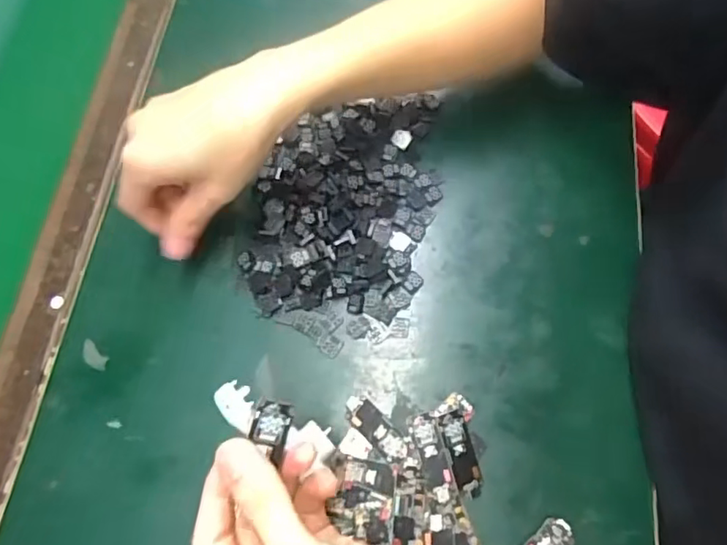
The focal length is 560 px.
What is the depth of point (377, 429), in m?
0.352
